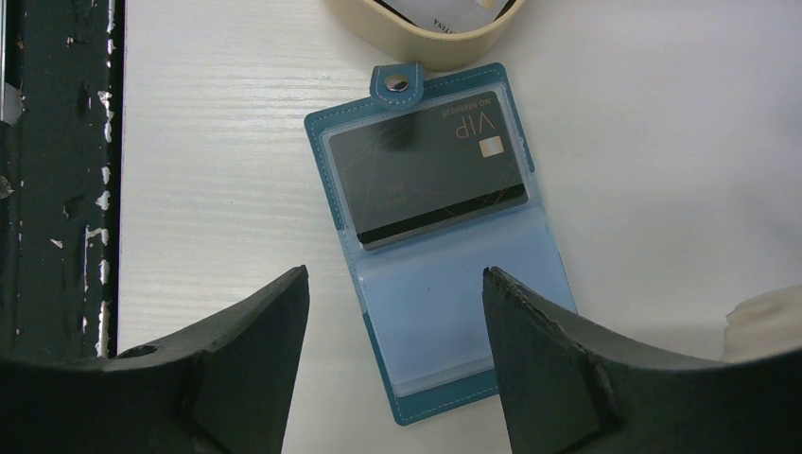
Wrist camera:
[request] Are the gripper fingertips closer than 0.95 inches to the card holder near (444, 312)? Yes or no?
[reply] no
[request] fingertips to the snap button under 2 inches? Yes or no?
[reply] no
